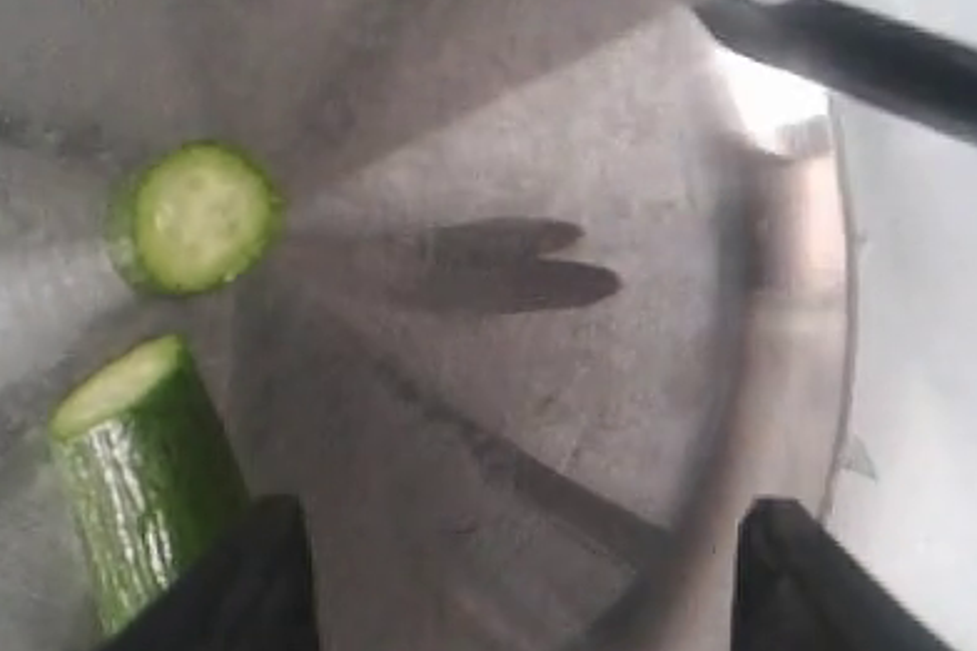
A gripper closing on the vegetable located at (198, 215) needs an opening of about 2.8 cm.
